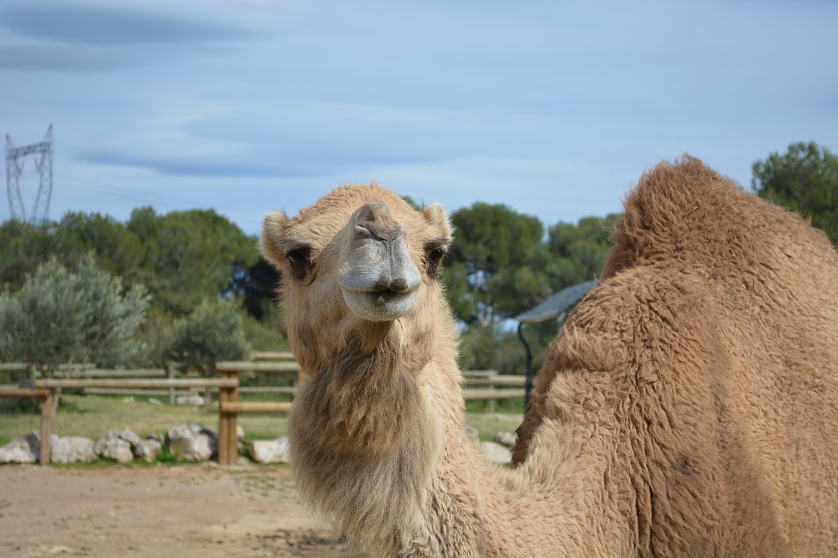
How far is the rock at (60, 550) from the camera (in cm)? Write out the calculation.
Edges: (44, 551), (72, 549)
Actual size ≈ 25.2 cm
Apparent size = √((72 − 44)² + (551 − 549)²) = 28 px
Focal length ≈ 760 px
Depth = focal length × actual size ÷ apparent size = 760 × 25.2 ÷ 28 = 684.0 cm
